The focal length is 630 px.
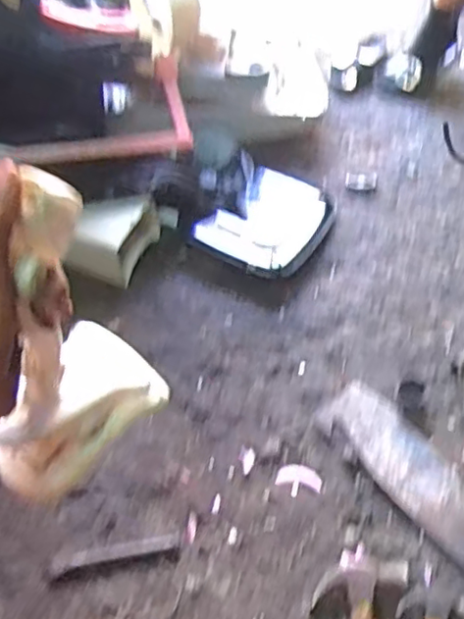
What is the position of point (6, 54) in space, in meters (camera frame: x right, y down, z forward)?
(-0.402, -0.457, 1.106)

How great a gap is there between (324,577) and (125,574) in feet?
0.863

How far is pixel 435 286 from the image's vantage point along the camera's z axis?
1134mm

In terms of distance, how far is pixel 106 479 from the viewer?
94.7 centimetres

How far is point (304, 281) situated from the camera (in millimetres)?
1147

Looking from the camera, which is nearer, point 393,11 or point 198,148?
point 198,148

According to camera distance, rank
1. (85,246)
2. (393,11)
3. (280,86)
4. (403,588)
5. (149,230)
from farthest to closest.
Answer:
(393,11)
(280,86)
(149,230)
(85,246)
(403,588)

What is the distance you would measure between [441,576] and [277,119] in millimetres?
911

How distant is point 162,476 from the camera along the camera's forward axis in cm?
94.9

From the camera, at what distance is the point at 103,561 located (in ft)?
2.854

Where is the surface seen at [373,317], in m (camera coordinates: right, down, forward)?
(0.251, 0.012, 1.105)

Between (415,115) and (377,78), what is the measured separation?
142mm

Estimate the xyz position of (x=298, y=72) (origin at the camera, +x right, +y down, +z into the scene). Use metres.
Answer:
(0.157, -0.558, 1.430)

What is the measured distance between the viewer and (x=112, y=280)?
1095 millimetres

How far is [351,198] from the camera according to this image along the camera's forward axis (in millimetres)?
1253

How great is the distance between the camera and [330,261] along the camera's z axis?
117.2 cm

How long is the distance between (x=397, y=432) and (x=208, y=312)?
374mm

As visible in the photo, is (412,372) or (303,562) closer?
(303,562)

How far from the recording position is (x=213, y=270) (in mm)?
1146

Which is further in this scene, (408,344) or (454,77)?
(454,77)

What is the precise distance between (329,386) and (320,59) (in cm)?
84.1

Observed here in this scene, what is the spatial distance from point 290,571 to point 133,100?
998mm

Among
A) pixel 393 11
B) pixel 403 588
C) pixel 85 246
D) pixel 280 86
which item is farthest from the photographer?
pixel 393 11
